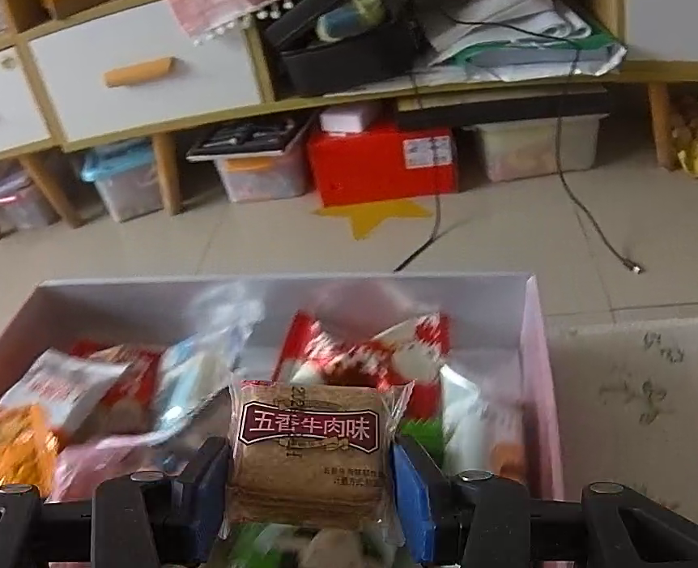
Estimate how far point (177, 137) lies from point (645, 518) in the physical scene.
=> Roughly 101.7cm.
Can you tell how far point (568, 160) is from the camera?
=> I'd estimate 93.2cm.
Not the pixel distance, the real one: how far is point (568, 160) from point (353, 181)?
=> Around 35.5cm, point to point.
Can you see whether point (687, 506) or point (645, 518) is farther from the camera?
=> Point (687, 506) is farther.
